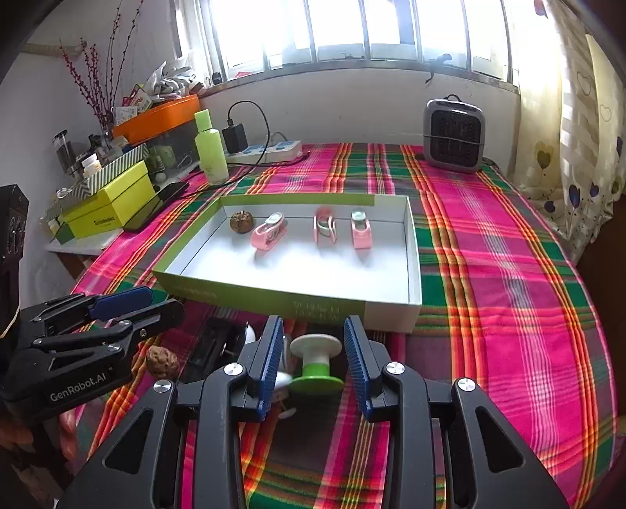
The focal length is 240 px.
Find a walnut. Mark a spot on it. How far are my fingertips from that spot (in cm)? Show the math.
Where the fingertips would meet: pixel (312, 329), depth ≈ 12.9 cm
Walnut: pixel (242, 221), depth ≈ 27.7 cm
Ahead = object depth − fingertip depth = 27.7 − 12.9 = 14.8 cm
Right of the fingertips ≈ -8.3 cm
Down from the fingertips ≈ -8.5 cm
Straight-line distance = √(ahead² + right² + down²) = √(14.8² + (-8.3)² + (-8.5)²) = 19.0 cm
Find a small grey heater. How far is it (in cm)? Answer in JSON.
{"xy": [453, 124], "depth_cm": 31.3}
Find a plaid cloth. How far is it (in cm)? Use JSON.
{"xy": [509, 317], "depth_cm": 15.2}
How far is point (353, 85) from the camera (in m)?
0.49
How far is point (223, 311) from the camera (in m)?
0.21
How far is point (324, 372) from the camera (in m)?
0.13
